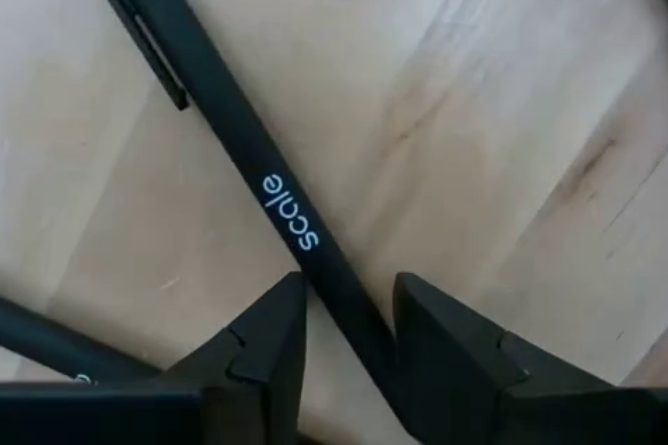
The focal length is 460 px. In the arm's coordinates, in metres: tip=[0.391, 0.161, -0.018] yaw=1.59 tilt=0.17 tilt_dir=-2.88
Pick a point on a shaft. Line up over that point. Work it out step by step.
Shaft: pixel (342, 297)
Where the gripper would land: (359, 296)
Error right in the image ≈ -0.004 m
Error up in the image ≈ 0.003 m
Image right, in the arm's axes = (cos(yaw), sin(yaw)) = (cos(1.59), sin(1.59)) = (-0.019, 1.000)
Image up, in the arm's axes = (-sin(yaw), cos(yaw)) = (-1.000, -0.019)
Move = error right × image right + error up × image up = -0.004 × (-0.019, 1.000) + 0.003 × (-1.000, -0.019) = (-0.003, -0.004) m
New position = tip + move = (0.391, 0.161) + (-0.003, -0.004) = (0.388, 0.157) m
Distance to move = √((-0.003)² + (-0.004)²) = 0.005 m
Already lined up (within 0.02 m)? 0.005 < 0.02, so yes
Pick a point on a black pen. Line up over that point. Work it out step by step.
Black pen: pixel (287, 213)
Where the gripper would land: (359, 296)
Error right in the image ≈ -0.016 m
Error up in the image ≈ 0.022 m
Image right, in the arm's axes = (cos(yaw), sin(yaw)) = (cos(1.59), sin(1.59)) = (-0.019, 1.000)
Image up, in the arm's axes = (-sin(yaw), cos(yaw)) = (-1.000, -0.019)
Move = error right × image right + error up × image up = -0.016 × (-0.019, 1.000) + 0.022 × (-1.000, -0.019) = (-0.022, -0.016) m
New position = tip + move = (0.391, 0.161) + (-0.022, -0.016) = (0.369, 0.145) m
Distance to move = √((-0.022)² + (-0.016)²) = 0.027 m
Already lined up (within 0.02 m)? 0.027 ≥ 0.02, so no
